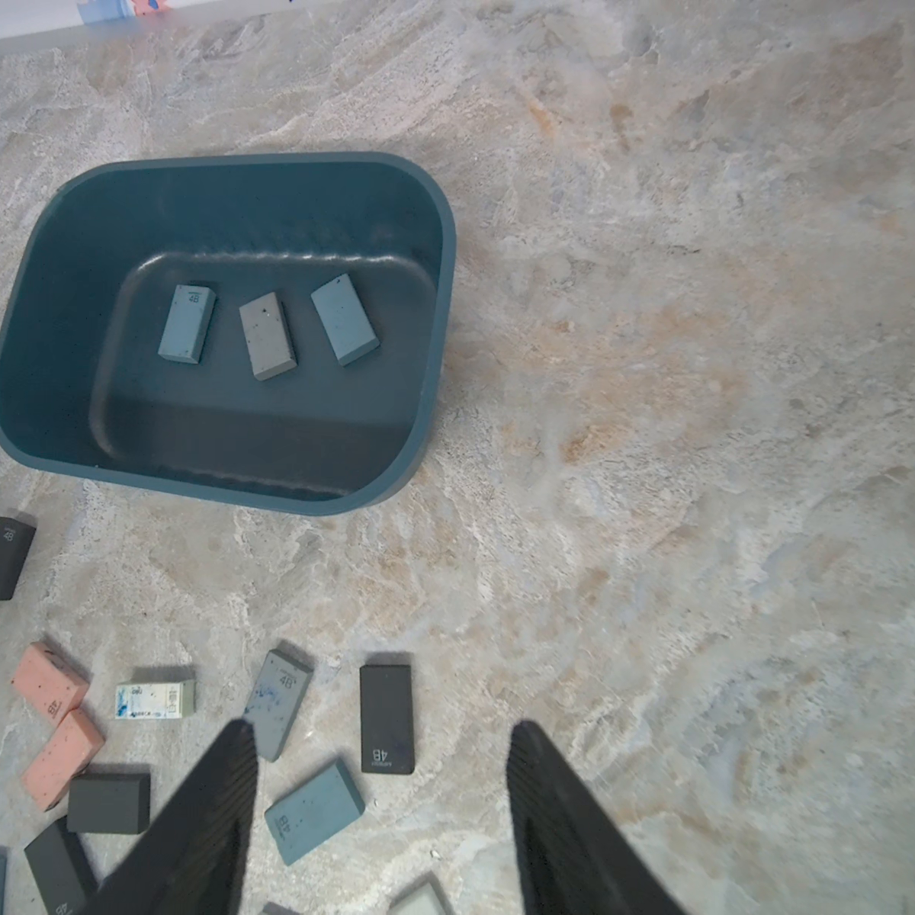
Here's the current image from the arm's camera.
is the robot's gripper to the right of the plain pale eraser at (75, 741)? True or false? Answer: true
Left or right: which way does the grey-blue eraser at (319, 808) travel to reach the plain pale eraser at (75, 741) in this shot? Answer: left
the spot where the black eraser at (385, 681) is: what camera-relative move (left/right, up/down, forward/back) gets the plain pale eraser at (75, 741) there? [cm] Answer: right: 17.0 cm; up: 4.4 cm; back: 3.2 cm
